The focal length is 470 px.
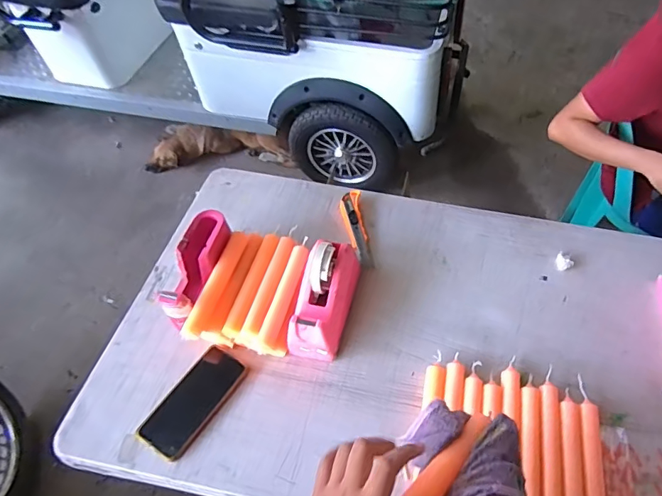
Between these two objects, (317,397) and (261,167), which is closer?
(317,397)

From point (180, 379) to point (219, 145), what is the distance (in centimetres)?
149.1

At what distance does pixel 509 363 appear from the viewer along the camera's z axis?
0.709m

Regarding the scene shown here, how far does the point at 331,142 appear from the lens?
5.784ft

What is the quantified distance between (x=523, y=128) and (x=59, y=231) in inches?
76.39

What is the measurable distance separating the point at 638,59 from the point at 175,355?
3.642 ft

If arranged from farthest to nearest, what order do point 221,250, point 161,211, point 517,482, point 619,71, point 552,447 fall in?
point 161,211 → point 619,71 → point 221,250 → point 552,447 → point 517,482

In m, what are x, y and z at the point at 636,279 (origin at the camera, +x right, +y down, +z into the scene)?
(0.551, 0.057, 0.774)

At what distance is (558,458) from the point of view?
1.992ft

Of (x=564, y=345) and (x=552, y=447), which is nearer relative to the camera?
(x=552, y=447)

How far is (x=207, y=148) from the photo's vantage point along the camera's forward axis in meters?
2.072

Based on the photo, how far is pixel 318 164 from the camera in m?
1.848

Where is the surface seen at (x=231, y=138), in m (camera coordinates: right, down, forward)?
(-0.409, -0.464, 2.070)

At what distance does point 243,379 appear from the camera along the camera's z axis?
748mm

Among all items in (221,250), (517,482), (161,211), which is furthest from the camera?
(161,211)

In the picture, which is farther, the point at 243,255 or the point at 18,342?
the point at 18,342

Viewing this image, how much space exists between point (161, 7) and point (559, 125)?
123.8 centimetres

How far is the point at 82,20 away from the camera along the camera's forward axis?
5.780 ft

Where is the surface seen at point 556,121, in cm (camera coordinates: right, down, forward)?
(55.4, -31.0, 108.1)

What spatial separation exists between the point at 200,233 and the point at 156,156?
54.70 inches

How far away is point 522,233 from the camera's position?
2.827ft

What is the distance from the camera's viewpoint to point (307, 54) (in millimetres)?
1557

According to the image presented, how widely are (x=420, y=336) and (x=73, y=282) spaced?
4.788ft
